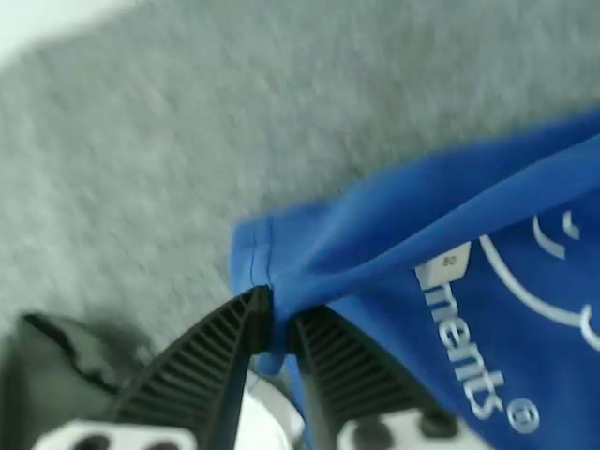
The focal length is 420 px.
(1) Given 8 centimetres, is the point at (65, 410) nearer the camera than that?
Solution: no
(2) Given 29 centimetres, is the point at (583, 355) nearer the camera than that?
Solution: yes
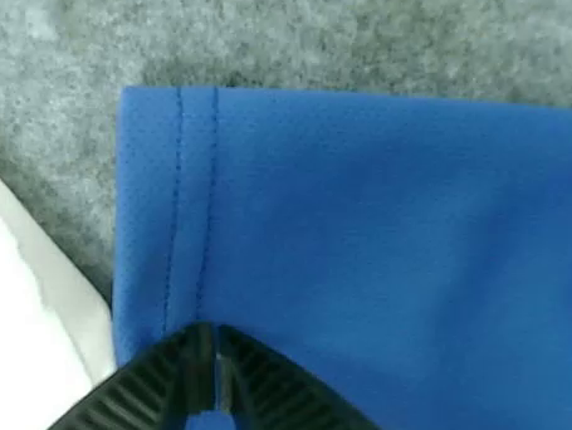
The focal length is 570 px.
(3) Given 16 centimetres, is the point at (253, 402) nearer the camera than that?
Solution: yes
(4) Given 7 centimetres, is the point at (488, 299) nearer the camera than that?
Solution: no
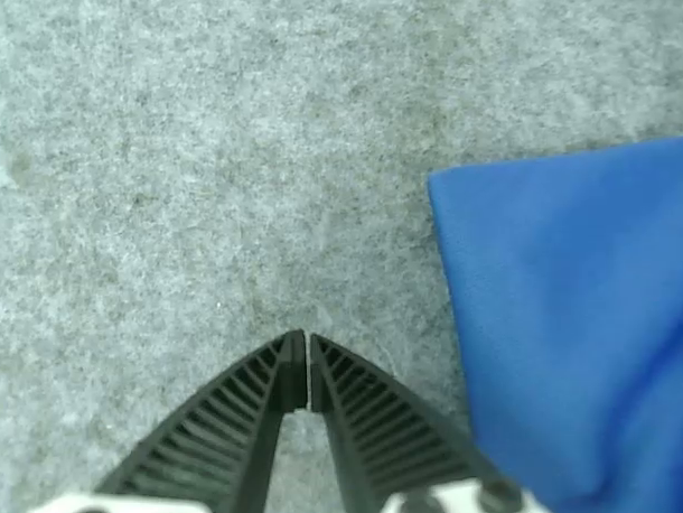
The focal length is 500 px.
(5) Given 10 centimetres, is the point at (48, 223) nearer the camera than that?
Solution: no
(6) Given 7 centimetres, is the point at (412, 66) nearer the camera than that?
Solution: no
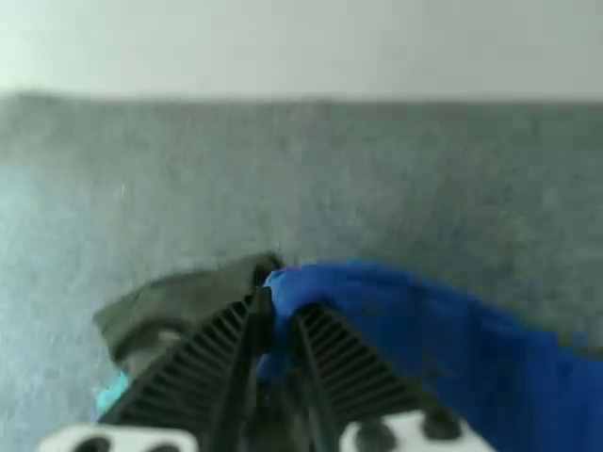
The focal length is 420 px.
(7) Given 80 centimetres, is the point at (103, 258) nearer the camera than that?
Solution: yes
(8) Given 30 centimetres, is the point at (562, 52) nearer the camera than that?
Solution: no
